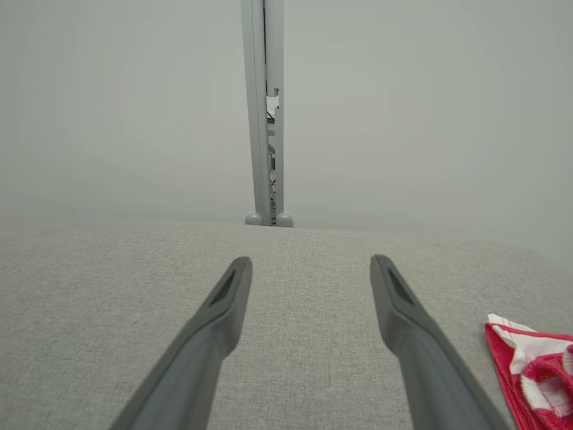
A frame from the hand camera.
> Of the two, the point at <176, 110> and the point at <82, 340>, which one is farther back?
The point at <176, 110>.
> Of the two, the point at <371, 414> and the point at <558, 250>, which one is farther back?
The point at <558, 250>.
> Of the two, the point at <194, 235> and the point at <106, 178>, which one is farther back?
The point at <106, 178>.
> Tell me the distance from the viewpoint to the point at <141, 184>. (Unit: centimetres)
About 68.4 cm.
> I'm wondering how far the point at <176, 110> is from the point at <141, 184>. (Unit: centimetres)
About 19.2 cm.
